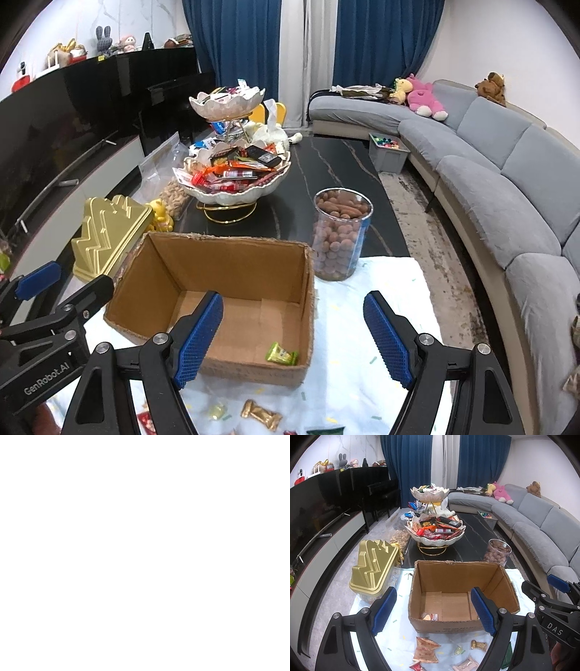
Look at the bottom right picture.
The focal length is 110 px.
Behind pixel [378, 493], at a greater camera distance, sits pixel [405, 497], by 82 centimeters.
The open cardboard box at [460, 578] is at a depth of 31 centimeters.
Of the two, pixel [346, 577] and pixel [356, 540], the farther is pixel [356, 540].
Relative to the camera, pixel [462, 592] sits at a depth of 36 centimeters.
